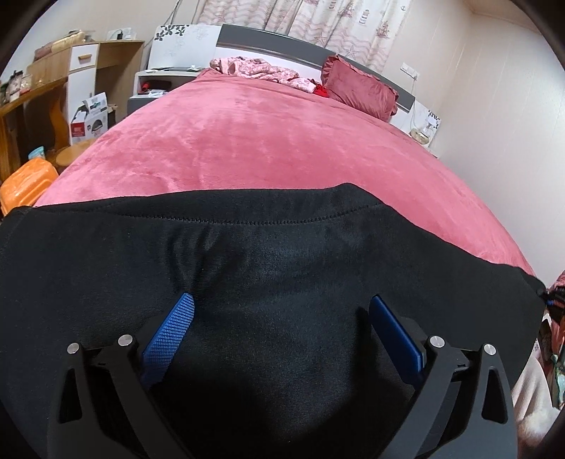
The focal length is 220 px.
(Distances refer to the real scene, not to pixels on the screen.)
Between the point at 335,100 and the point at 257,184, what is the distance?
163.6 centimetres

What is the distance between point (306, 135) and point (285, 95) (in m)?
0.479

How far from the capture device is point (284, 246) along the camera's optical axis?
0.451ft

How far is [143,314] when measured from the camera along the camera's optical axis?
0.089 m

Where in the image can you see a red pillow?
(360, 88)

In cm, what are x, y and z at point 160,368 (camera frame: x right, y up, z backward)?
(-4.7, -5.2, -6.3)

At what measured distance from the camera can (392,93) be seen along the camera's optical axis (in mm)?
1428

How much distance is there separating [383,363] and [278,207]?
0.129 m

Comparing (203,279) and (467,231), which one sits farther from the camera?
(467,231)

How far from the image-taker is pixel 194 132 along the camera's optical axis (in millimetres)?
265

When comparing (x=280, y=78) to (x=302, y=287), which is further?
(x=280, y=78)

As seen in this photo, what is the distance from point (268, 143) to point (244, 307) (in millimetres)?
242

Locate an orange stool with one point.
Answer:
[25,184]

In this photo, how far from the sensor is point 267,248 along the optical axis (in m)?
0.133

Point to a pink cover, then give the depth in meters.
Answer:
(268, 141), 0.291 meters

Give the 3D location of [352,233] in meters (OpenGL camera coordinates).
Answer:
(0.055, 0.001, -0.165)

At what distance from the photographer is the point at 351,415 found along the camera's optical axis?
0.249 ft

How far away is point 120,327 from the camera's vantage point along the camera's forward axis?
0.078 metres

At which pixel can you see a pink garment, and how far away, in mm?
(261, 71), 1092 mm

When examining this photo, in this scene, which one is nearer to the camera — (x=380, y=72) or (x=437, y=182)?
(x=437, y=182)

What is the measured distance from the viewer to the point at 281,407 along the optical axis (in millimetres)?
77
